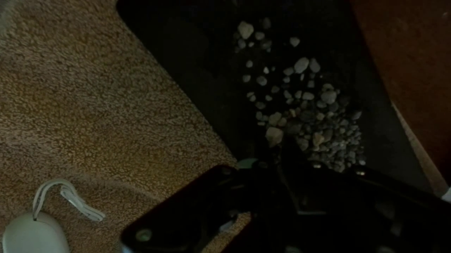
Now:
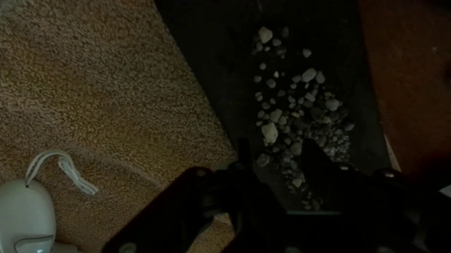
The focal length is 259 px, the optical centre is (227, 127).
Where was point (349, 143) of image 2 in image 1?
[360, 133]
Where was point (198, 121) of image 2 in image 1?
[196, 131]
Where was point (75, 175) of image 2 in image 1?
[79, 203]
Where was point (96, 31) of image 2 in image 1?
[78, 52]
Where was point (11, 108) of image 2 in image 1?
[10, 142]
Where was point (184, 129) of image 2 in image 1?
[183, 141]
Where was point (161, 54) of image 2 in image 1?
[147, 66]
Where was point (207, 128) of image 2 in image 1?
[206, 137]
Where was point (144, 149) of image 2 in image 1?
[145, 167]
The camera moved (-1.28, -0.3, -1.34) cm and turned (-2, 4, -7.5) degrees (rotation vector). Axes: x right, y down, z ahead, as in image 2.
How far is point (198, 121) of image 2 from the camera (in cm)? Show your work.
Same point in image 1: (196, 131)
Lens distortion: small
Without the rotation = (196, 131) rotated by (2, -4, 7.5) degrees = (178, 117)
Shift in x = 178 − 198 = -20 px
Pixels from centre = 178 − 227 = -49 px
Depth = (focal length × move right − pixels from centre × move ahead) ÷ shift = (259 × (-1.28) − (-49) × (-1.34)) ÷ (-20) = (-331.52 − 65.66) ÷ (-20) = -397.18 ÷ (-20) = 19.9 cm
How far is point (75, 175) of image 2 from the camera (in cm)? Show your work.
Same point in image 1: (79, 203)
Lens distortion: small
Without the rotation = (79, 203) rotated by (2, -4, 7.5) degrees = (47, 175)
Shift in x = 47 − 75 = -28 px
Pixels from centre = 47 − 227 = -180 px
Depth = (focal length × move right − pixels from centre × move ahead) ÷ shift = (259 × (-1.28) − (-180) × (-1.34)) ÷ (-28) = (-331.52 − 241.2) ÷ (-28) = -572.72 ÷ (-28) = 20.5 cm
